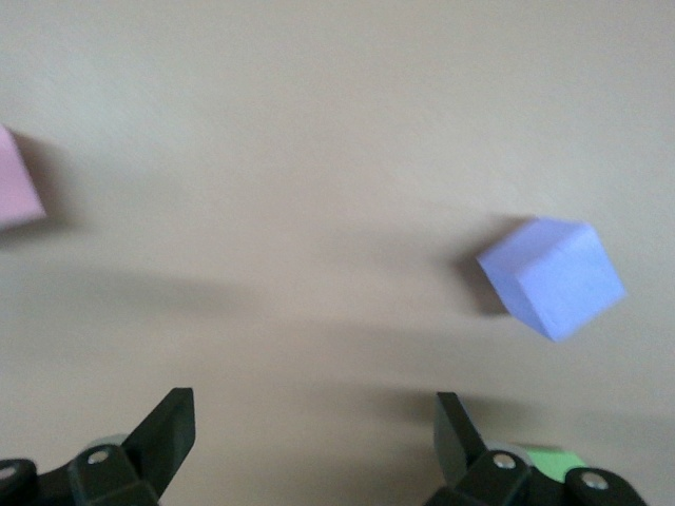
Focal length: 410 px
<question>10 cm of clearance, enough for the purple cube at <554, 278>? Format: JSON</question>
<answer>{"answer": true}</answer>
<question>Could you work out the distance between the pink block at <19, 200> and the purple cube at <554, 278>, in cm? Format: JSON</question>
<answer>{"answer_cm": 36.1}</answer>
